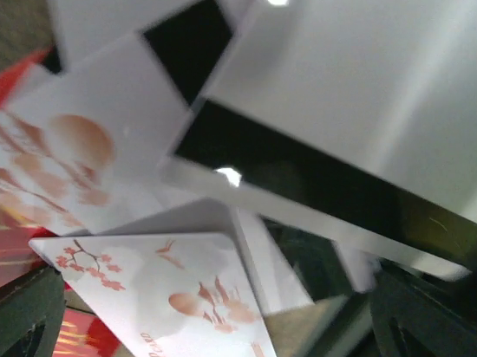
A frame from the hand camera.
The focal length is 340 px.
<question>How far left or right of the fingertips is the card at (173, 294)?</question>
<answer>Approximately 0.5 in left.</answer>
